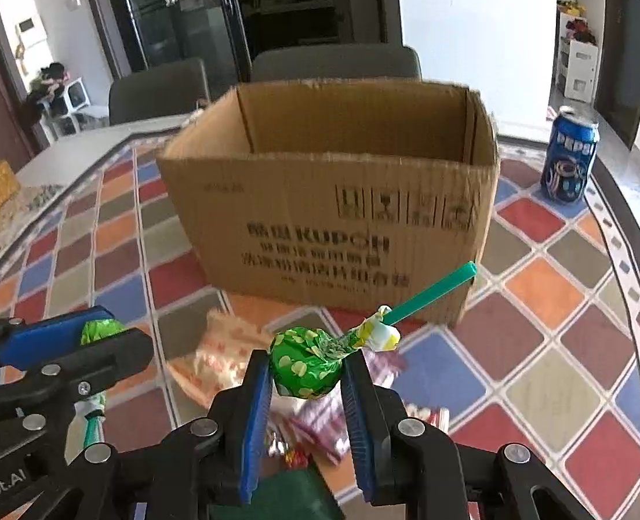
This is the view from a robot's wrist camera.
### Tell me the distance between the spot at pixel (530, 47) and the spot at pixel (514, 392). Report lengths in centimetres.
Around 132.3 cm

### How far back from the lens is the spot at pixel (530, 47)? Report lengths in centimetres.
Around 98.1 cm

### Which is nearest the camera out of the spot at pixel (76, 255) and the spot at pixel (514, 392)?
The spot at pixel (514, 392)

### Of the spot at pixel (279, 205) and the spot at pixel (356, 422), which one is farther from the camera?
The spot at pixel (279, 205)

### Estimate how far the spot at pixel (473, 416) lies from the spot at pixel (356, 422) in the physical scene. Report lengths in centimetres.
Around 18.3 cm

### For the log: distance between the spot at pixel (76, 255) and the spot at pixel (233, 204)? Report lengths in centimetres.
Around 33.3 cm

